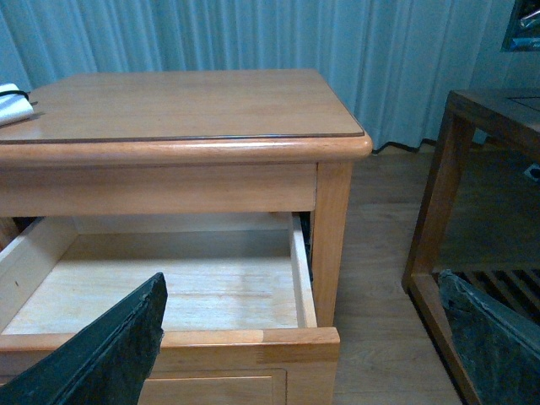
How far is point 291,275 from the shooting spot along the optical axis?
44.1cm

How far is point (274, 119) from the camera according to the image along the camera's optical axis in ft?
1.22

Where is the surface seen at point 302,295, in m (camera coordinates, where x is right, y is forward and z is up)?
(0.031, 0.318, -0.084)

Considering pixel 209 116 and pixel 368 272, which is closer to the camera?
pixel 209 116

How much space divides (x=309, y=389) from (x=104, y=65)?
1.34 m

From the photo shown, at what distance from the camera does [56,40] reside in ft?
3.86

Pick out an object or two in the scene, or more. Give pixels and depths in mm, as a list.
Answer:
- dark wooden table (442, 186): 662 mm

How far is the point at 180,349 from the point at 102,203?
0.668 ft

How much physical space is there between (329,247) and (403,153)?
4.316ft

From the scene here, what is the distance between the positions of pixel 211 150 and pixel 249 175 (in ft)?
0.16

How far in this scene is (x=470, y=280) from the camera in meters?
0.78

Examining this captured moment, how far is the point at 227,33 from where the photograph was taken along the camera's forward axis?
4.006ft

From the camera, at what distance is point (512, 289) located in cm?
76.8

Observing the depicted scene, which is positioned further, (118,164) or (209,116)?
(209,116)

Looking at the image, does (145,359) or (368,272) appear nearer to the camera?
(145,359)

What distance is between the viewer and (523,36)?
0.35m

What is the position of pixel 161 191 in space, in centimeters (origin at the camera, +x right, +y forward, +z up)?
(-11.6, 35.7, 1.6)

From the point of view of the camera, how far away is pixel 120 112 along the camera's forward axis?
40.7 cm
